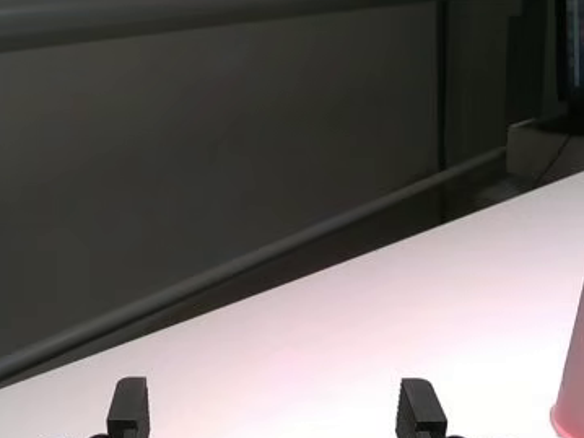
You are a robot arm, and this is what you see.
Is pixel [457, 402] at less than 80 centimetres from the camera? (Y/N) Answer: Y
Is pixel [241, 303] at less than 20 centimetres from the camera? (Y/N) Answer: N
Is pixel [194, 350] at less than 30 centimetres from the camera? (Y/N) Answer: N
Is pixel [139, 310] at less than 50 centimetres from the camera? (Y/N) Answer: N
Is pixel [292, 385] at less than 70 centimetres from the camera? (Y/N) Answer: Y
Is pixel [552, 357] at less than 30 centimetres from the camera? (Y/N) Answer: N
